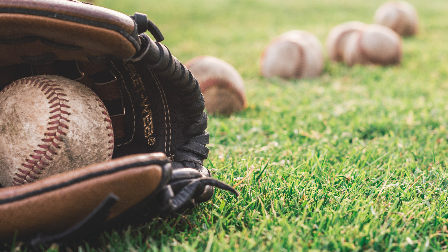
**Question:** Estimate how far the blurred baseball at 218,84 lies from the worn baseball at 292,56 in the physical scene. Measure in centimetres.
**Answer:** around 23.8 centimetres

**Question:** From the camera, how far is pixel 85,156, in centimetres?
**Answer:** around 27.4 centimetres

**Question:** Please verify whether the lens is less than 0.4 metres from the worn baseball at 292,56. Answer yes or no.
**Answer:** no

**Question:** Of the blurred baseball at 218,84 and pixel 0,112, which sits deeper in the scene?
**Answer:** the blurred baseball at 218,84

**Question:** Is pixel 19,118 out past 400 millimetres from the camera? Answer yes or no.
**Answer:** no

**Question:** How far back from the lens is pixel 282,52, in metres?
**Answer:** around 0.689 metres

